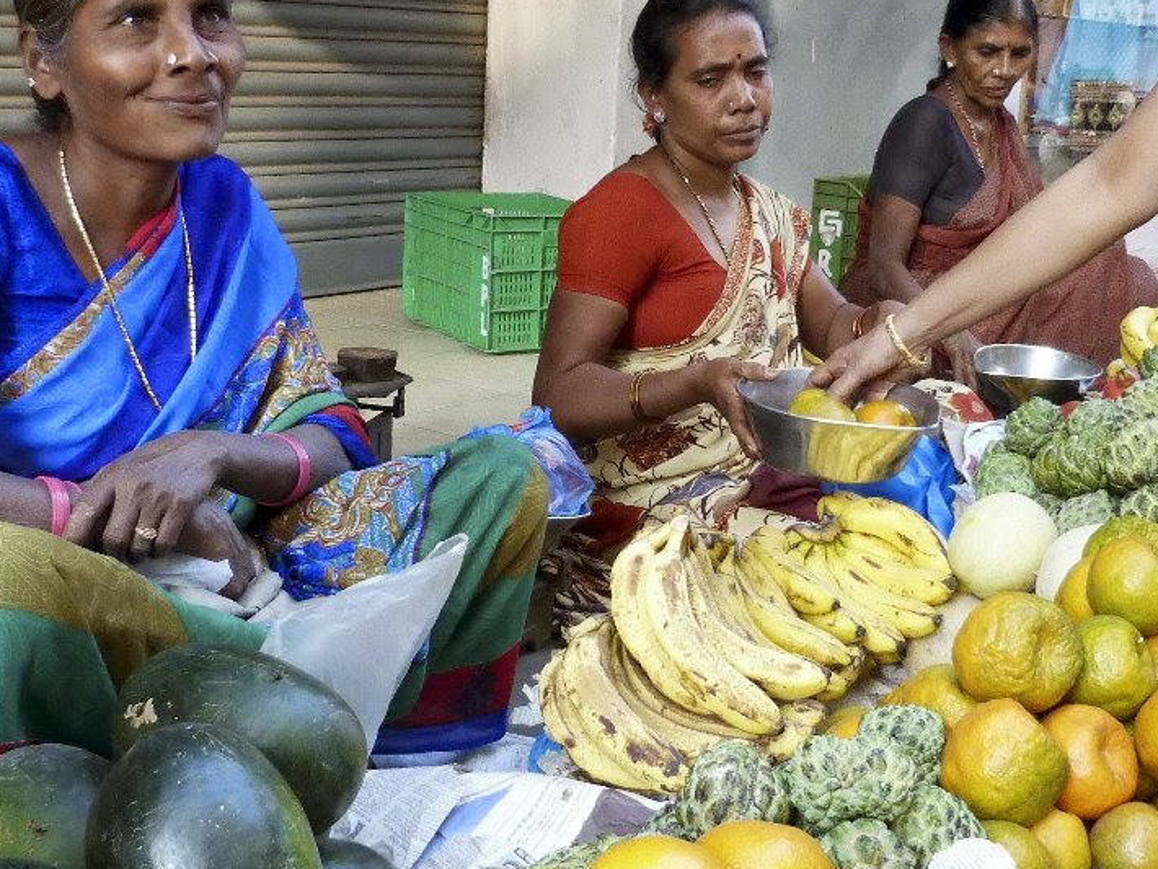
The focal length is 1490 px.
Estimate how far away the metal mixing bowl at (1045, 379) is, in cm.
402.0
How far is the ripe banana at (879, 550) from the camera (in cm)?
264.8
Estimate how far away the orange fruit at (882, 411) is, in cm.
277.3
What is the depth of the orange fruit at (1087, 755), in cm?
208.0
